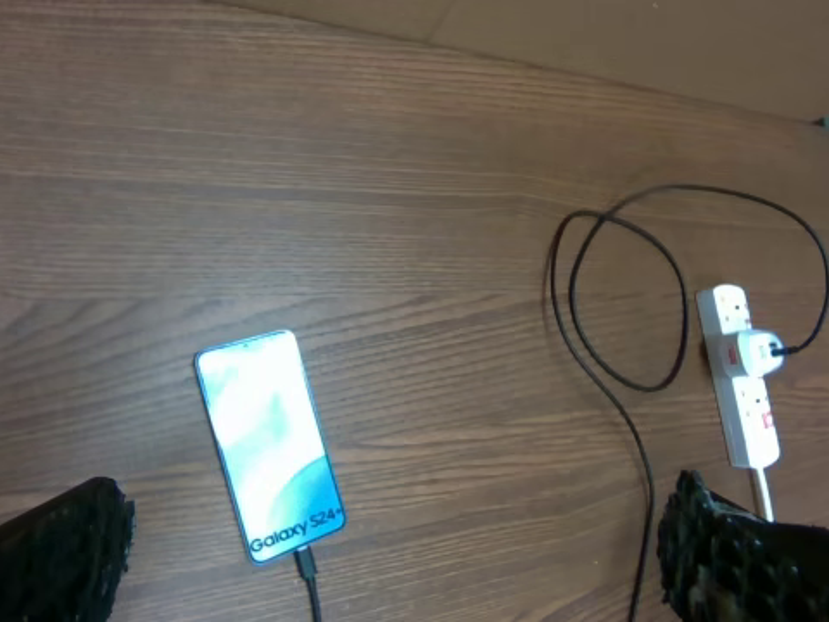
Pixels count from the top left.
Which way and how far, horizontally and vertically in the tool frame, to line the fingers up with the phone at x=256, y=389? It's 4 in left and 6 in down in the gripper's frame.
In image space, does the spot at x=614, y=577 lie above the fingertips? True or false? False.
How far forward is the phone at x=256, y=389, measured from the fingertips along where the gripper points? That'd be 11 in.
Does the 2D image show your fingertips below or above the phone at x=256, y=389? The fingertips appear below the phone at x=256, y=389 in the 2D image.
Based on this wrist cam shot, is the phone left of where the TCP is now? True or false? true
